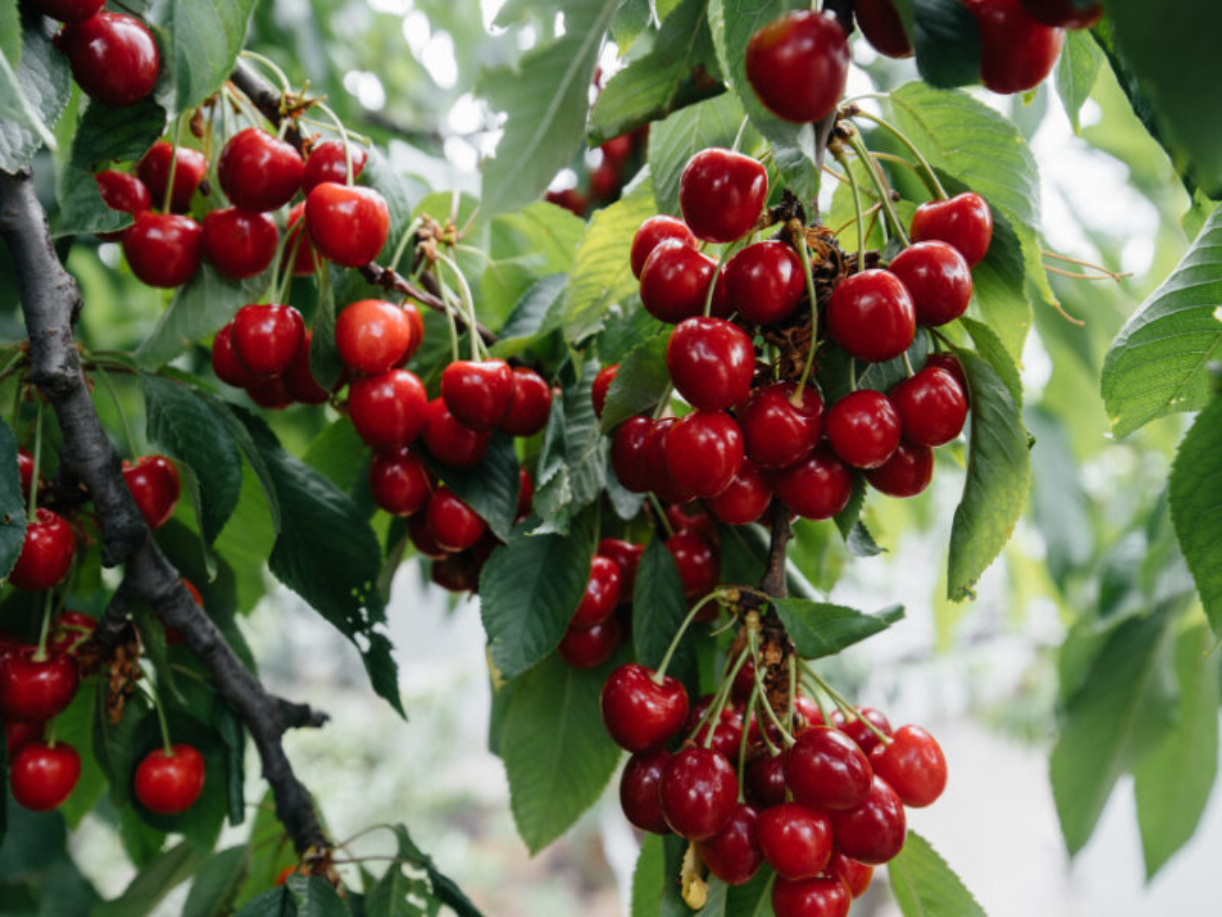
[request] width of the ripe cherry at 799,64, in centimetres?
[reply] 2.3 centimetres
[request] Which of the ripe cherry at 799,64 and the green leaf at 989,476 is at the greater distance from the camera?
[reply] The green leaf
